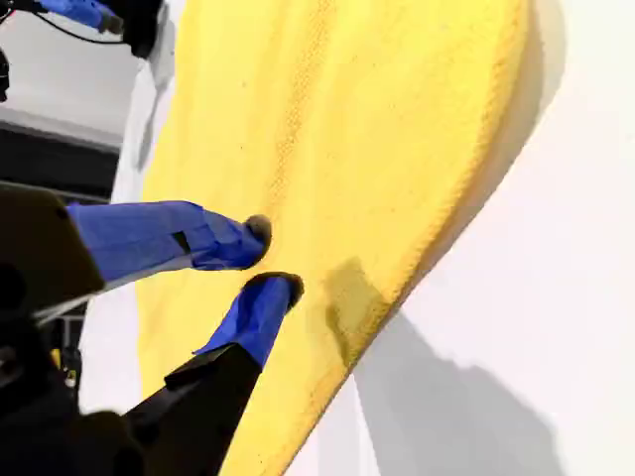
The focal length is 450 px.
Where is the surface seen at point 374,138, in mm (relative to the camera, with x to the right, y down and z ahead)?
(18, -33, 151)

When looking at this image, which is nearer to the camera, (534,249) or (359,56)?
(534,249)

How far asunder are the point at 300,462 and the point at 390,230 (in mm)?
94

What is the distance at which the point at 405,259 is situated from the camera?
0.439 ft

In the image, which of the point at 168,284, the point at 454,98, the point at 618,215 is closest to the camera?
the point at 618,215

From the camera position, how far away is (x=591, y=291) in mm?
94

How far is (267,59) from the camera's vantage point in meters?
0.225

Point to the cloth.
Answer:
(348, 129)

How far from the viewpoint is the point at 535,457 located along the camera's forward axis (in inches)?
3.84

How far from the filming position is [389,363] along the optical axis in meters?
0.138

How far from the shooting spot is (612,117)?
0.096 meters

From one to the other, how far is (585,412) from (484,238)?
0.149ft

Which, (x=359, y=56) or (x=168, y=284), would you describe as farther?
(x=168, y=284)

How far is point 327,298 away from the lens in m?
0.162

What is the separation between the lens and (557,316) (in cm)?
9.9

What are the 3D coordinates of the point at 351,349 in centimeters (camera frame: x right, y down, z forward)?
(1.0, 3.7, 14.9)

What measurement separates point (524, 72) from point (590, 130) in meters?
0.026

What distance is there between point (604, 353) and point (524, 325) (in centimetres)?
1.8
